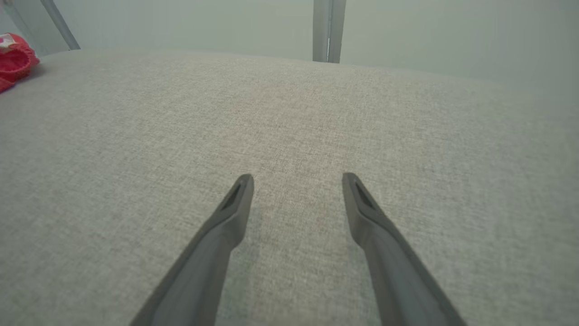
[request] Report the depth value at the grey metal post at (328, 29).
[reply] Depth: 18.8 inches.
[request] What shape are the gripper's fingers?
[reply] They are long and narrow, tapering towards rounded tips.
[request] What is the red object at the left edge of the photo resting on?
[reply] The speckled grey surface
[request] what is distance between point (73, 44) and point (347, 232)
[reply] I'd say 40.2 inches.
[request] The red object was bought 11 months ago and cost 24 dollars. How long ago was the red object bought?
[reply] The red object was bought 11 months ago.
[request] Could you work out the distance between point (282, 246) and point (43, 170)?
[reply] About 7.5 inches, straight-line.
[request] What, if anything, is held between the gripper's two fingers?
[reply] The gripper is holding nothing.
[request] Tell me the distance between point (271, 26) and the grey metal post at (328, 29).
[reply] ~5.2 inches
